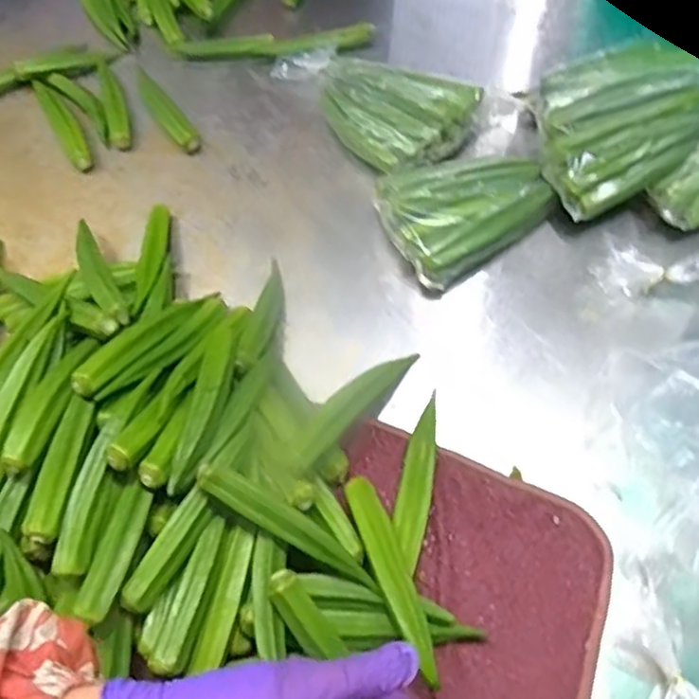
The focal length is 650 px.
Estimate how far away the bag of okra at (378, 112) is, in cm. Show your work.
Edge pixels: (271, 75), (474, 123)
Physical size ≈ 21.1 cm
Size in the image = √((474 − 271)² + (123 − 75)²) = 209 px
Distance = focal length × physical size / size in the image = 650 × 21.1 / 209 = 65.6 cm
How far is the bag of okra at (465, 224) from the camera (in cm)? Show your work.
Edge pixels: (401, 256), (536, 163)
Physical size ≈ 14.6 cm
Size in the image = √((536 − 401)² + (256 − 163)²) = 164 px
Distance = focal length × physical size / size in the image = 650 × 14.6 / 164 = 57.9 cm
